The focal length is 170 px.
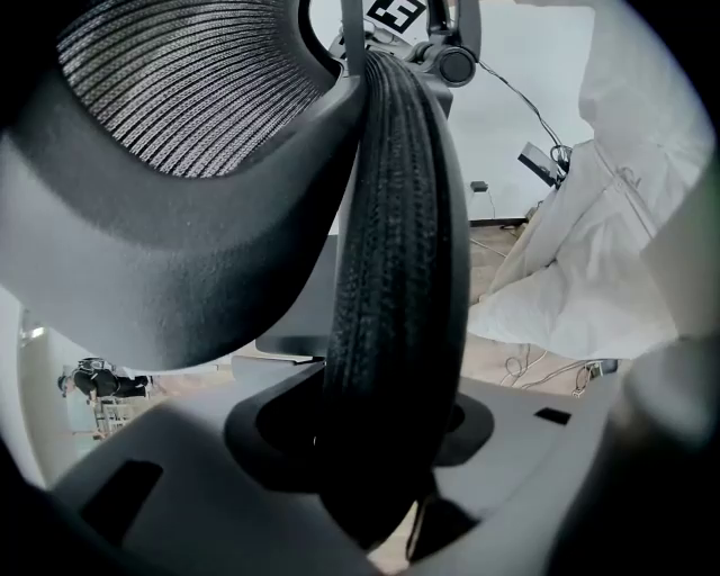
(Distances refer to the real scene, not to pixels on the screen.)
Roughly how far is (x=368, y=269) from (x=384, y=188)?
3.3 centimetres

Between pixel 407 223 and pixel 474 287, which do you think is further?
pixel 474 287

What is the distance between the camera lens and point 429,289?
0.057 m

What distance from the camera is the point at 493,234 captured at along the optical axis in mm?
902

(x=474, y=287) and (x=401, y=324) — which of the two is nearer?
(x=401, y=324)

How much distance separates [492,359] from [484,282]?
1.387ft

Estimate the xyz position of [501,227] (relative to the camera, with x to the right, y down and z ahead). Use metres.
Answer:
(0.928, -0.390, 0.899)

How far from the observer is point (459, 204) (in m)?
0.057

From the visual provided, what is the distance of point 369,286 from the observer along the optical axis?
0.060 metres

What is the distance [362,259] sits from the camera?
62mm

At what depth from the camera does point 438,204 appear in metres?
0.058

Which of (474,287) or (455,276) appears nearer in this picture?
(455,276)

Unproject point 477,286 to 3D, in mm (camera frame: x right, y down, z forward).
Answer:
(660, -2, 848)

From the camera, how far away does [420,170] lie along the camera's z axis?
5.8 cm

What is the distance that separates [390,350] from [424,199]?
2.25 inches

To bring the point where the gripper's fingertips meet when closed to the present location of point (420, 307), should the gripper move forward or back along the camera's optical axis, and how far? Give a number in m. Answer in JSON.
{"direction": "back", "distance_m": 0.053}

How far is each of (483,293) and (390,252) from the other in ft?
3.364

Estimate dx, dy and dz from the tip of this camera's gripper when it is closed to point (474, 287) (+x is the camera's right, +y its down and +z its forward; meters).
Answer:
(0.630, -0.049, 0.740)

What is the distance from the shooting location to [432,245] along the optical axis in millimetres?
57

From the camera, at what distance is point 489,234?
90.7cm

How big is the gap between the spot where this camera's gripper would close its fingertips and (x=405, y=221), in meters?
0.093

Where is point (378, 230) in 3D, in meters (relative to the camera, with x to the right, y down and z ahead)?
(0.007, -0.021, 0.061)

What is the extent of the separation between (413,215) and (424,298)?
0.031m
